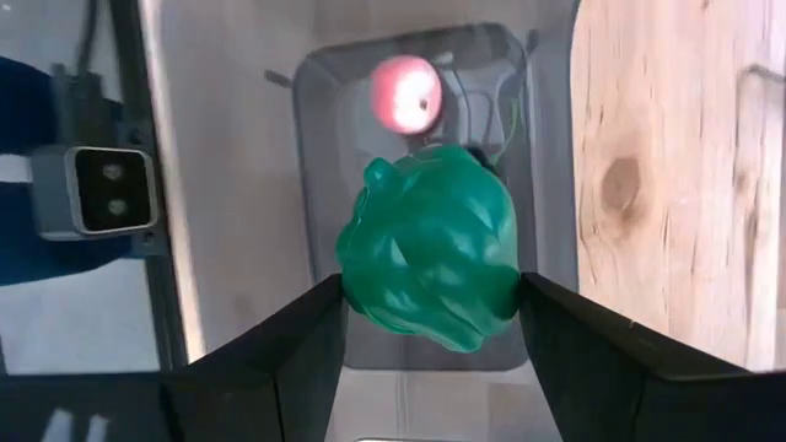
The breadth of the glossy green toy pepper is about 1.7 inches.
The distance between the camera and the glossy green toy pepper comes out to 3.5 inches.
